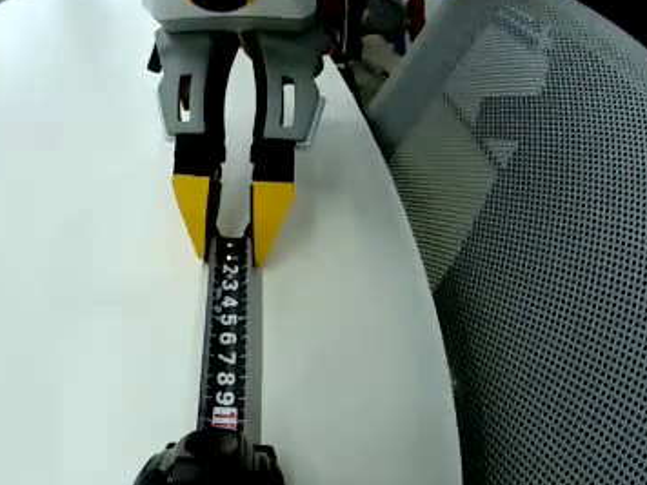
With the blade at pixel (224, 324) as zero, what's the depth of pixel (380, 220)? (Unit: inches) Use a full sentence.
Relative to the blade at pixel (224, 324), pixel (380, 220) is further back by 3.1 inches.

what depth is pixel (353, 195) at
(Unit: inches) Use a full sentence.
Measured from the camera, pixel (353, 195) is 10.9 inches away.

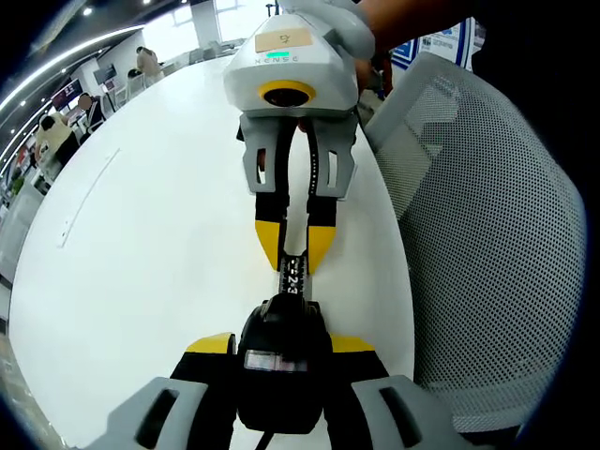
what depth is the tape measure at pixel (281, 374) at
(Unit: inches) Use a full sentence.
Measured from the camera, the tape measure at pixel (281, 374) is 2.7 inches away.

